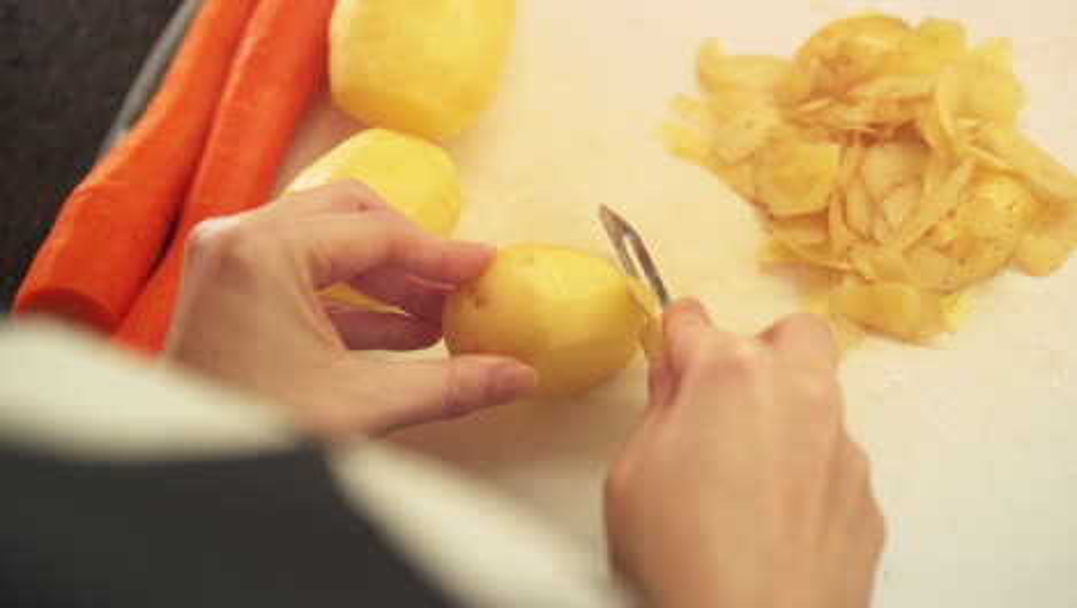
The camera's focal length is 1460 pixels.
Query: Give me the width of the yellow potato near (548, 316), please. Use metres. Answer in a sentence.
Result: A grasp on the yellow potato near (548, 316) requires a jaw opening of about 0.05 metres.
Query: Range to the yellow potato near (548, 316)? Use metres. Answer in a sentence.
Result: The z-distance from the camera to the yellow potato near (548, 316) is 0.49 metres.
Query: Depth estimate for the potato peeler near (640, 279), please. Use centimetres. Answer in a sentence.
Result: The distance from the camera to the potato peeler near (640, 279) is 52 centimetres.
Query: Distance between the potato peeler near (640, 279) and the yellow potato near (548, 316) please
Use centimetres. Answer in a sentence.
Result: The distance of the potato peeler near (640, 279) from the yellow potato near (548, 316) is about 5 centimetres.
